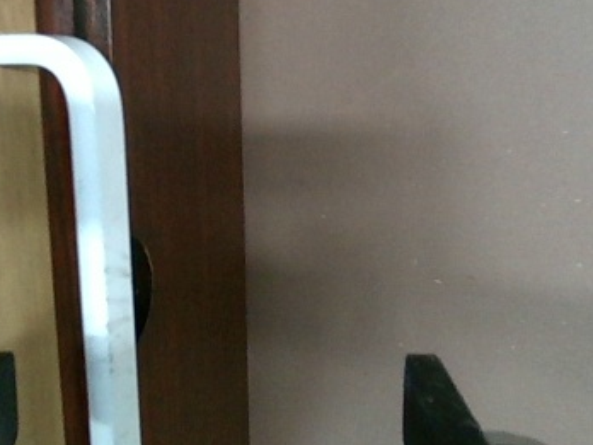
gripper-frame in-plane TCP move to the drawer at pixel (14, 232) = 50 mm left, 38 mm up
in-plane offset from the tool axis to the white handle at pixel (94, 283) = 26 mm left, 30 mm up
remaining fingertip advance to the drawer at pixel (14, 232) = 6 mm
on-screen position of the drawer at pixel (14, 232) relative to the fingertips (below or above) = above
